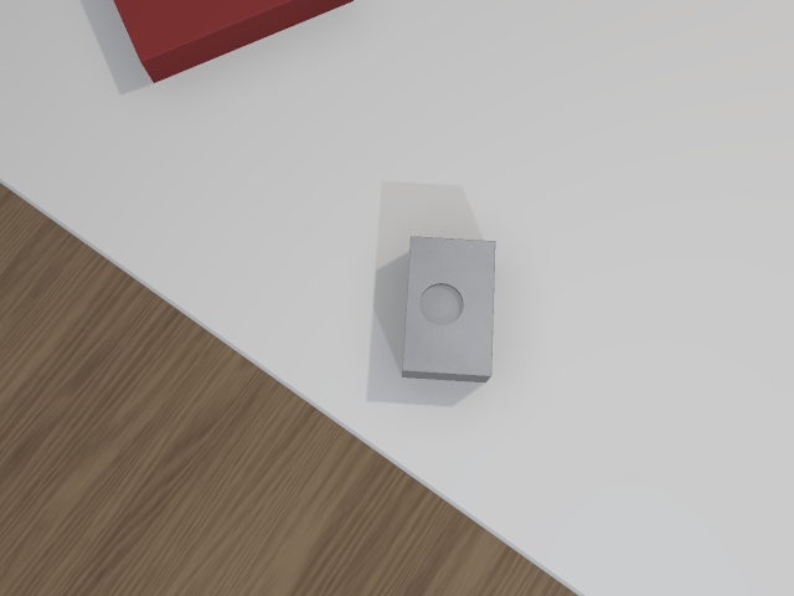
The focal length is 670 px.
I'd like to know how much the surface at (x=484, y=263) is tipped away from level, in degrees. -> 0
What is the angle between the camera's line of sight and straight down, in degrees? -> 15
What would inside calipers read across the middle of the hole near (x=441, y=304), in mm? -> 25
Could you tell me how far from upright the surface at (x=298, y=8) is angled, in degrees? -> 0
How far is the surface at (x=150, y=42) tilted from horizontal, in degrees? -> 0
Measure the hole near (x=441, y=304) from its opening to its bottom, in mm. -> 3
